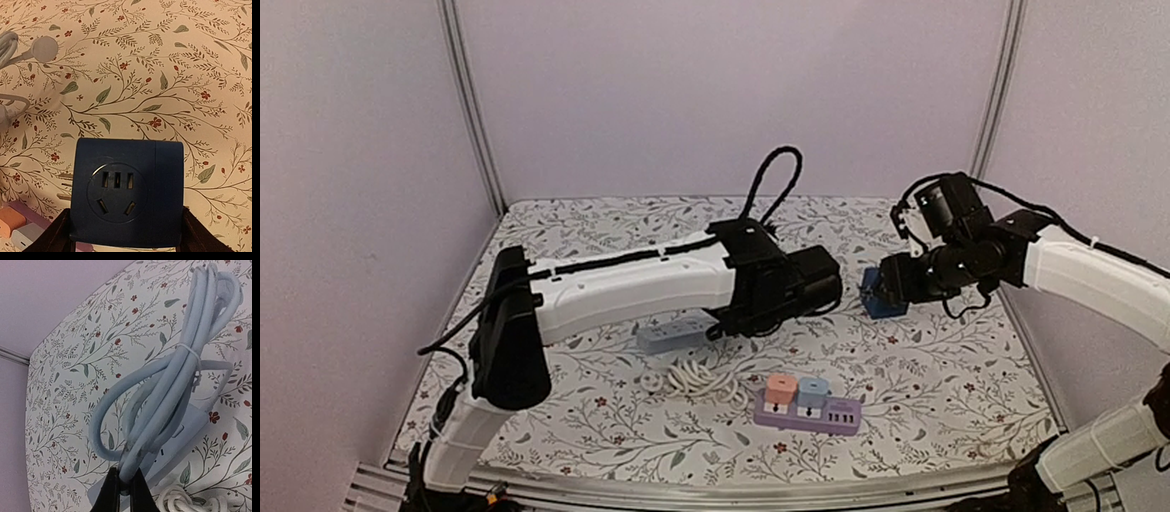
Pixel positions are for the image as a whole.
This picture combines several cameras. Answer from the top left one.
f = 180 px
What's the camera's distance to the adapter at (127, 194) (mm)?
84 millimeters
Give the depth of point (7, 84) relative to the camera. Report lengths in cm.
30.5 centimeters
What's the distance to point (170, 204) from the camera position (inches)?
3.2 inches
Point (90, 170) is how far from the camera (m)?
0.087 meters
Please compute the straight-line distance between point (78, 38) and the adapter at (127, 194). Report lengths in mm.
309 millimeters
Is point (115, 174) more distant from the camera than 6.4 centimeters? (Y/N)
Y
